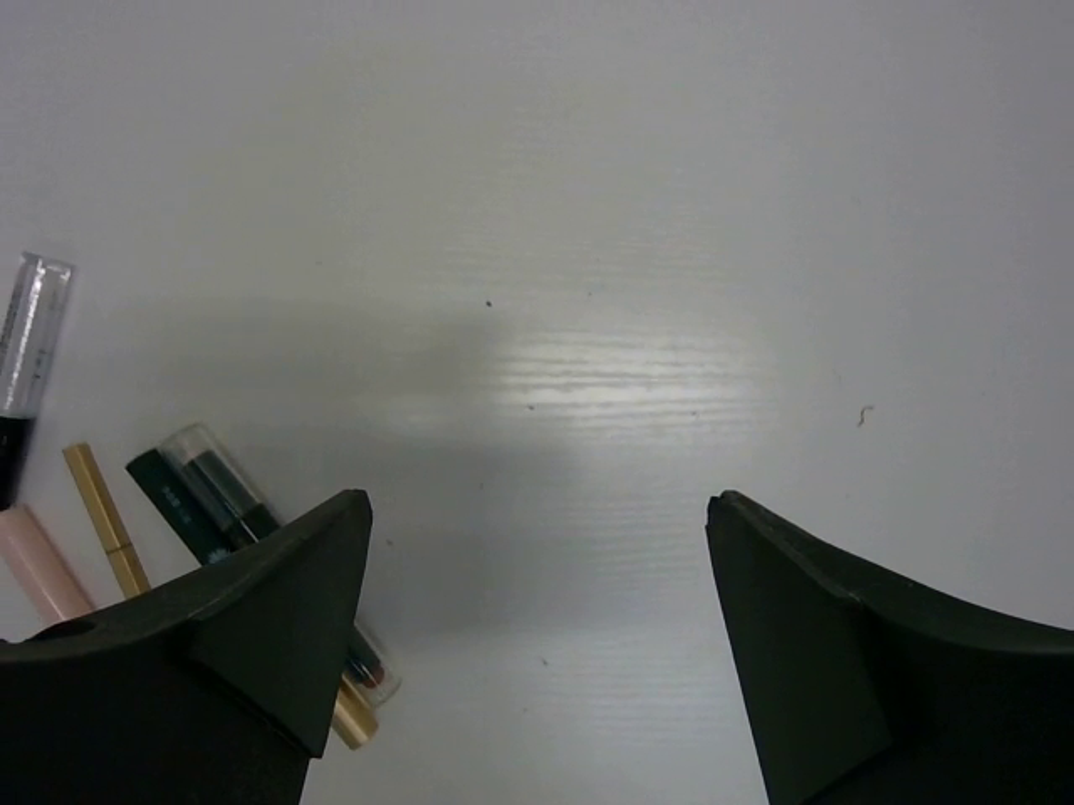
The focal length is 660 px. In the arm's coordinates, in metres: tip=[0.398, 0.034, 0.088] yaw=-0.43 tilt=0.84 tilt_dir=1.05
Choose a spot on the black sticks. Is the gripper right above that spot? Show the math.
Black sticks: at (210, 488)
Where the gripper would land: (512, 462)
Gap right in the picture ≈ -0.105 m
Gap up in the picture ≈ -0.006 m
Picture right, in the arm's axes = (cos(yaw), sin(yaw)) = (cos(-0.43), sin(-0.43)) = (0.909, -0.417)
Picture up, in the arm's axes = (-sin(yaw), cos(yaw)) = (0.417, 0.909)
Move = gap right × picture right + gap up × picture up = -0.105 × (0.909, -0.417) + (-0.006) × (0.417, 0.909) = (-0.098, 0.038) m
Target = tip + move = (0.398, 0.034) + (-0.098, 0.038) = (0.300, 0.072) m
Distance to move = √((-0.098)² + 0.038²) = 0.105 m
Lined up (within 0.02 m)? 0.105 ≥ 0.02, so no
